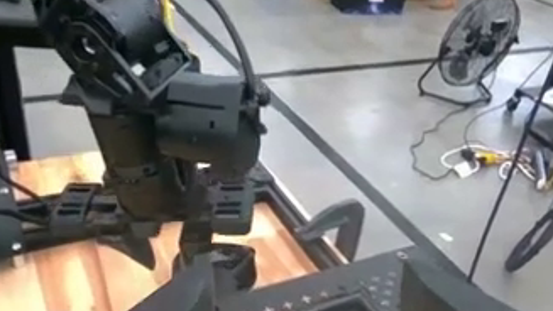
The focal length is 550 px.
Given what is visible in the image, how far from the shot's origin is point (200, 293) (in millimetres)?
85

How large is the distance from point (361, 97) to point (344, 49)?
2.374ft

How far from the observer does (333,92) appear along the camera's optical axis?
309.3cm

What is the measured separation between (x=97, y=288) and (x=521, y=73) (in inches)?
144.36

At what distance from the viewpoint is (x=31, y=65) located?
286.4 centimetres

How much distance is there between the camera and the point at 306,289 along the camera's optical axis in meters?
0.412

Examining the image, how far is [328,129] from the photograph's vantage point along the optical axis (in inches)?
106.78

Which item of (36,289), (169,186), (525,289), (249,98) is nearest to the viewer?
(249,98)

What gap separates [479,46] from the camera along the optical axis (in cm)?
314.5

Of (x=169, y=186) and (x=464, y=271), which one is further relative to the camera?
(x=464, y=271)

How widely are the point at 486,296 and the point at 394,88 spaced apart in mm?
3249

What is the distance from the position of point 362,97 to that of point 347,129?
0.408 metres

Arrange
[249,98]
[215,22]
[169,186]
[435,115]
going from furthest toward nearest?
[215,22] → [435,115] → [169,186] → [249,98]

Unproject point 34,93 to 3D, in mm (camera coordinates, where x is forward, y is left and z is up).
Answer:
(2595, 1153, 292)

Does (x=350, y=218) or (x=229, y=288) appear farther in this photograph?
(x=350, y=218)

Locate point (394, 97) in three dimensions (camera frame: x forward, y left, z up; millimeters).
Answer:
(3150, -666, 325)

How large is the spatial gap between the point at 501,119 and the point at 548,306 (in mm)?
1447

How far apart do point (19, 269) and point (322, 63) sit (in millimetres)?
3007

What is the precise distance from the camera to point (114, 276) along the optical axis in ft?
1.898

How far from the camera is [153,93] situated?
38.7cm

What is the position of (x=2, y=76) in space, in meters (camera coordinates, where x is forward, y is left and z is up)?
(1.360, 0.685, 0.196)

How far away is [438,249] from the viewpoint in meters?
2.013

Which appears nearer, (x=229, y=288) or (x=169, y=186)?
(x=169, y=186)
